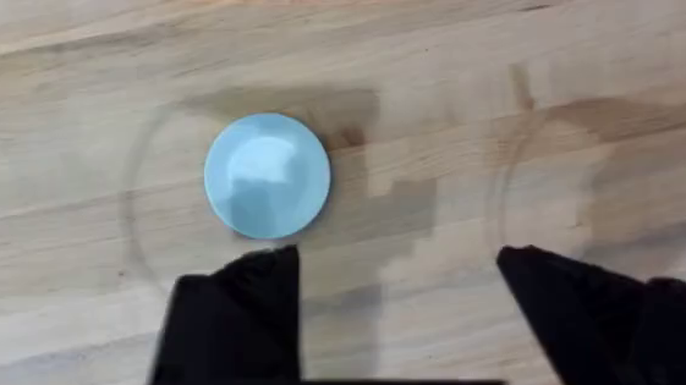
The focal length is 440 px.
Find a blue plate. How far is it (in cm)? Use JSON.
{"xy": [268, 175], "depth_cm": 41.3}
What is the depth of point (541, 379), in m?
0.47
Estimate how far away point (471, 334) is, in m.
0.46
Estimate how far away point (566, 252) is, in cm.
44.6
